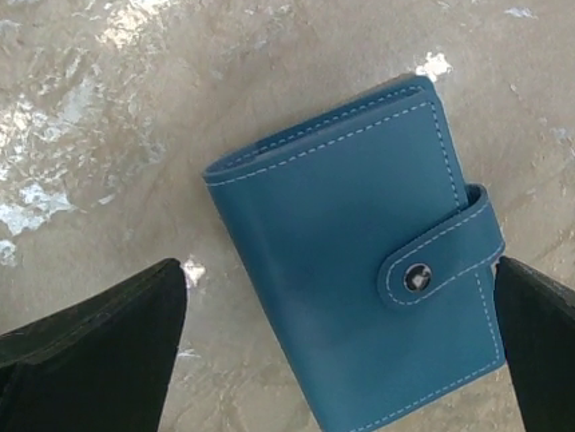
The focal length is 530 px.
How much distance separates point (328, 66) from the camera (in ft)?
0.532

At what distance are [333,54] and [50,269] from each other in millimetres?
111

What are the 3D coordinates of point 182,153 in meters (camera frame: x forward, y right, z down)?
(0.166, -0.032, -0.019)

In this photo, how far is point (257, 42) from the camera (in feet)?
0.519

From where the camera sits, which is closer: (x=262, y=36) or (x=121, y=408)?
(x=121, y=408)

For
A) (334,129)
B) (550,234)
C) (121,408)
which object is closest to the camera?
(121,408)

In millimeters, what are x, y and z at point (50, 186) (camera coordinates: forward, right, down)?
(165, -71, -9)

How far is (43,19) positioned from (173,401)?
13.0 centimetres

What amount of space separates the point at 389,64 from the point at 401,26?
0.040 feet

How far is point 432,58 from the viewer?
165 mm

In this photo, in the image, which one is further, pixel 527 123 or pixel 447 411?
pixel 447 411

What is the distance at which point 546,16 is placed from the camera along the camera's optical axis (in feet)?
0.538

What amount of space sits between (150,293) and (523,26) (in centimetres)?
14.1

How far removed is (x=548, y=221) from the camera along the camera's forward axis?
18.7 centimetres

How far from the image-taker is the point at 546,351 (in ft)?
0.349

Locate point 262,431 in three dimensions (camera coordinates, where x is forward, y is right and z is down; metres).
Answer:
(0.201, -0.009, 0.081)

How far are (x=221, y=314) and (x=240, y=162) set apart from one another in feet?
0.190

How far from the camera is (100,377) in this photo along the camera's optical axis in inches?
3.96

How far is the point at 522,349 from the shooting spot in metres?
0.121

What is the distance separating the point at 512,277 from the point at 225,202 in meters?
0.081

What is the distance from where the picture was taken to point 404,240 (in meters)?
0.162

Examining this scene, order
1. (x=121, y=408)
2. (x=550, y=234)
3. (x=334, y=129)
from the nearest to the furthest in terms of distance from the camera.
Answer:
(x=121, y=408) → (x=334, y=129) → (x=550, y=234)

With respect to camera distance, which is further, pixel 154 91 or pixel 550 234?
pixel 550 234
